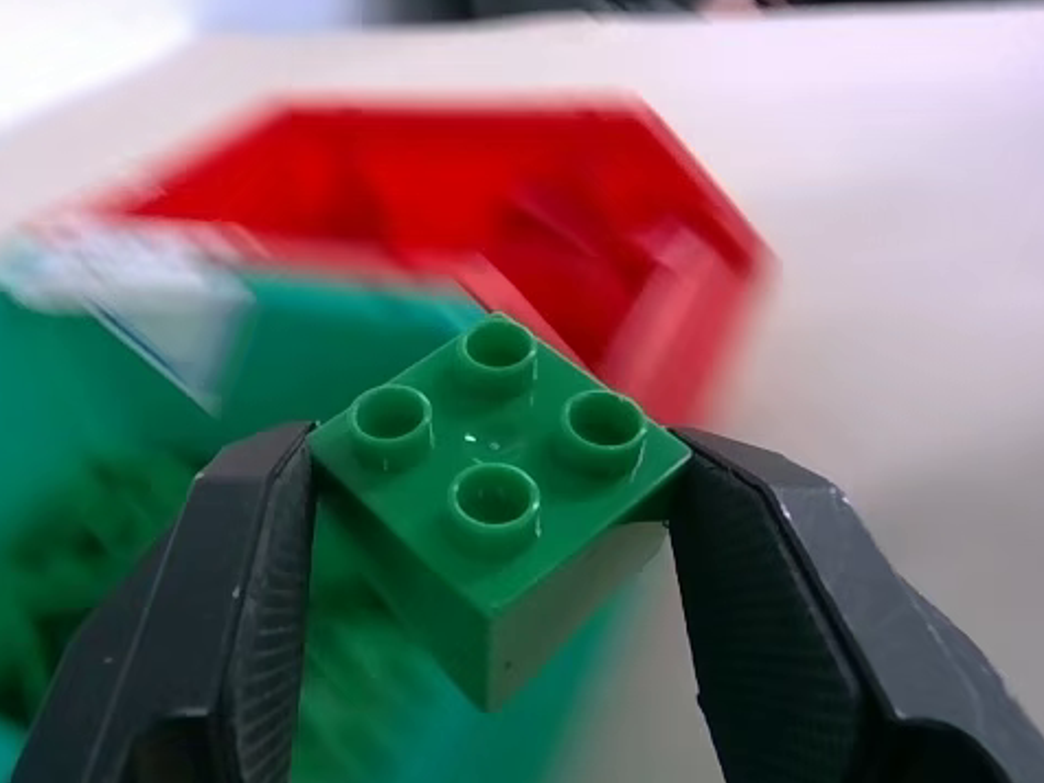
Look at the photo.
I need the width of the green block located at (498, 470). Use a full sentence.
The estimated width of the green block located at (498, 470) is 1.4 inches.

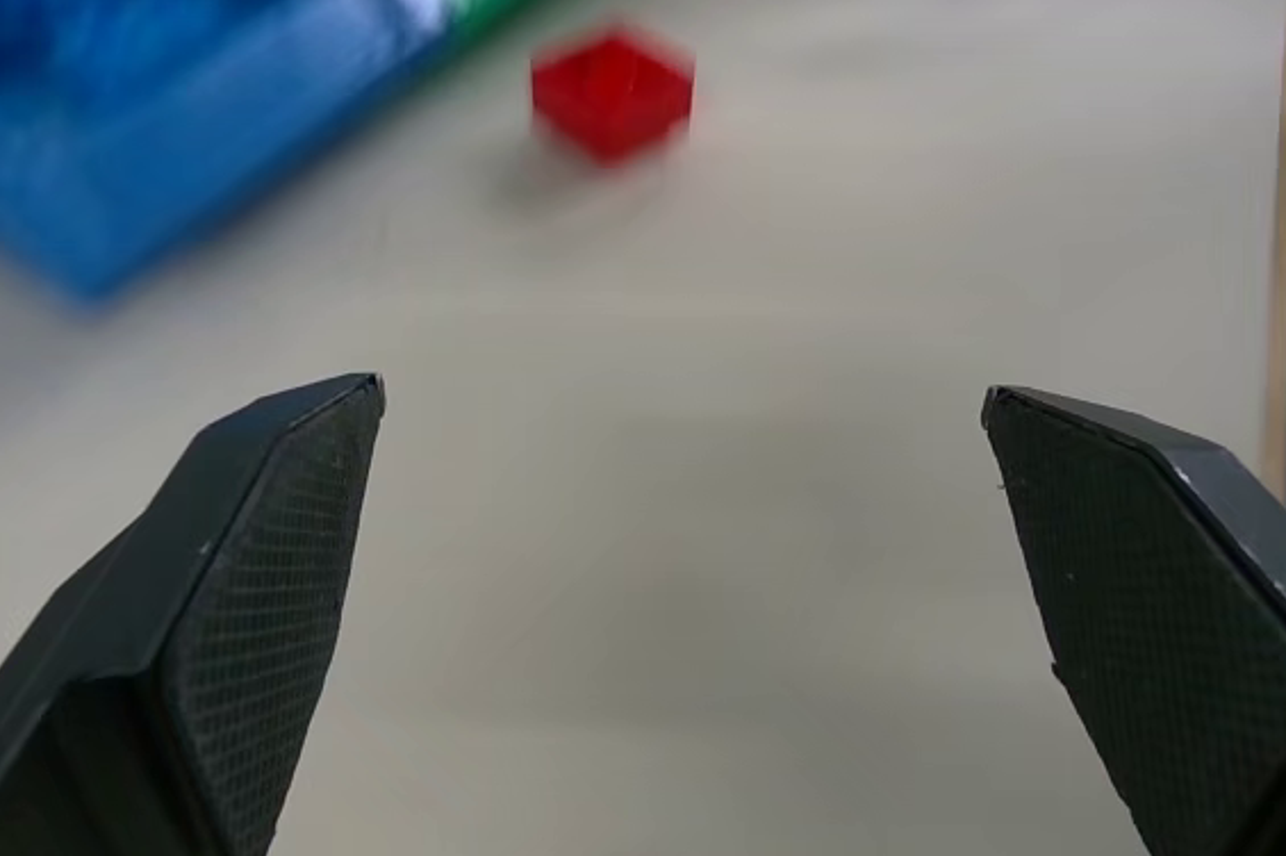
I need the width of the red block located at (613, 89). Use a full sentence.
The estimated width of the red block located at (613, 89) is 1.6 inches.

